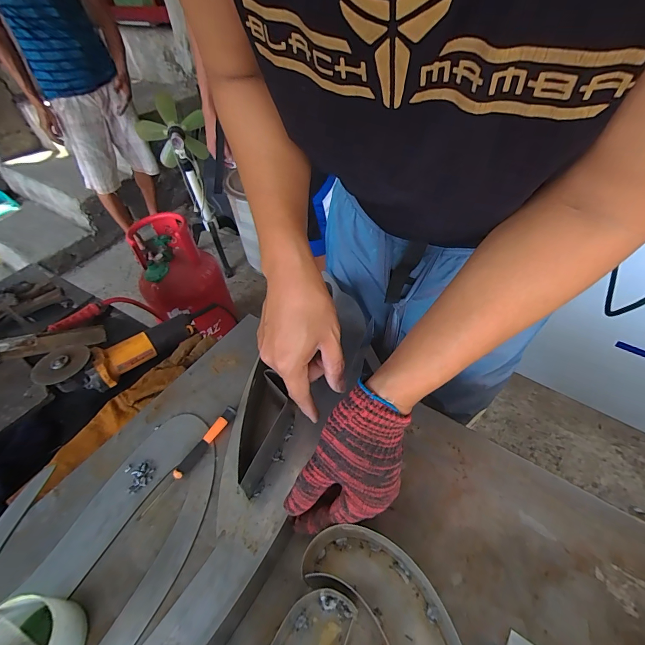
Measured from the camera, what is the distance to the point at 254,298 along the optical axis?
5.706 ft

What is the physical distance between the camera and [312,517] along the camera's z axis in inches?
12.65

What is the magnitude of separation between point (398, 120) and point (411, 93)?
0.067 ft

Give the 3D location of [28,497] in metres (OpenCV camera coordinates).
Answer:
(-0.335, 0.198, 0.393)

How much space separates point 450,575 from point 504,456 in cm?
13.6

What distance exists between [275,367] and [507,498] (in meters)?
0.272

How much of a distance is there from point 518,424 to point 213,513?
1136 millimetres

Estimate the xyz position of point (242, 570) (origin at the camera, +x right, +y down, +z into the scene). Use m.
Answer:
(-0.076, 0.236, 0.328)

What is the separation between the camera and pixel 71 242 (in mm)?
2060

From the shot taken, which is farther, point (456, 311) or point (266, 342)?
point (266, 342)

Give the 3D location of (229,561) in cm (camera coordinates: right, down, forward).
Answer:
(-8.9, 23.0, 33.3)

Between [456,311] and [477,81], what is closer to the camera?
[477,81]

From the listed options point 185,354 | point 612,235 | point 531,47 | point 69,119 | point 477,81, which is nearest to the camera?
point 531,47

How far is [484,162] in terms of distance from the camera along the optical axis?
0.766 feet

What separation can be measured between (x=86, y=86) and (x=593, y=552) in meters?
2.235

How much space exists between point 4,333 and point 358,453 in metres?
0.950

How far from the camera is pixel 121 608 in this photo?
31.5 cm

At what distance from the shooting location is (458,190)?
0.271 metres

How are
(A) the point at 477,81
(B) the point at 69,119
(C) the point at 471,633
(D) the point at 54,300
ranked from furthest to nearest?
(B) the point at 69,119, (D) the point at 54,300, (C) the point at 471,633, (A) the point at 477,81

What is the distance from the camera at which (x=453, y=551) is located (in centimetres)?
32.8

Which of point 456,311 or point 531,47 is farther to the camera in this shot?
point 456,311

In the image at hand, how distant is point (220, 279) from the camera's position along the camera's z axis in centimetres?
133.7

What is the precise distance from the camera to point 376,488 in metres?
0.290
